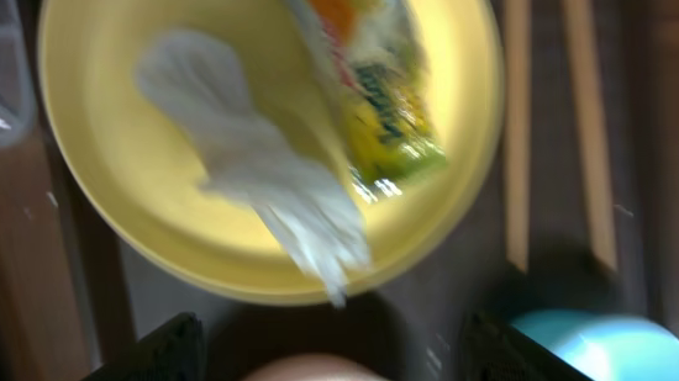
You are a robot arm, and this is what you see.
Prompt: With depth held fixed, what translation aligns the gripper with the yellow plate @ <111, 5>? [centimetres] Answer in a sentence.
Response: Depth aside, aligning with the yellow plate @ <111, 5> needs a move of 8.5 cm left and 6.9 cm up.

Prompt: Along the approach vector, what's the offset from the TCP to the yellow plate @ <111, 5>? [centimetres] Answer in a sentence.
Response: Looking down the gripper's axis, the fingertips are behind the yellow plate @ <111, 5> by 10.0 cm.

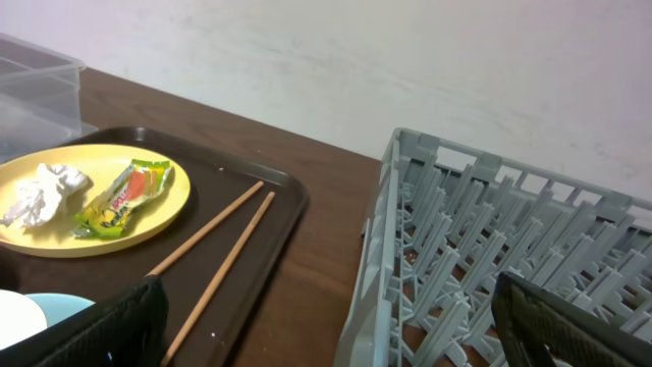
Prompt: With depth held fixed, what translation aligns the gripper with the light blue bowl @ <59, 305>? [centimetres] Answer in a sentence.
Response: Depth aside, aligning with the light blue bowl @ <59, 305> needs a move of 15.9 cm left and 7.8 cm down.

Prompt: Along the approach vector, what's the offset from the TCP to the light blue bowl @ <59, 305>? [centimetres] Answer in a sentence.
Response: Looking down the gripper's axis, the fingertips are behind the light blue bowl @ <59, 305> by 7.6 cm.

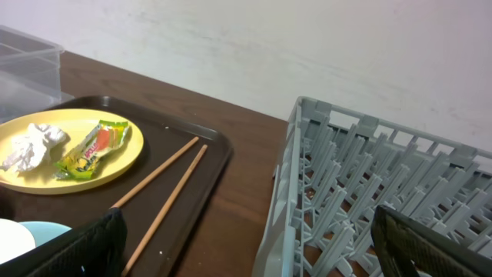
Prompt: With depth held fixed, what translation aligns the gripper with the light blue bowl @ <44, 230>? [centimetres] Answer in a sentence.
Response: Depth aside, aligning with the light blue bowl @ <44, 230> needs a move of 15.9 cm left and 7.8 cm down.

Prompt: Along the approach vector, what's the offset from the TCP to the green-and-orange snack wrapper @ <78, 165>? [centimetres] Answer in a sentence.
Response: Looking down the gripper's axis, the fingertips are behind the green-and-orange snack wrapper @ <78, 165> by 19.8 cm.

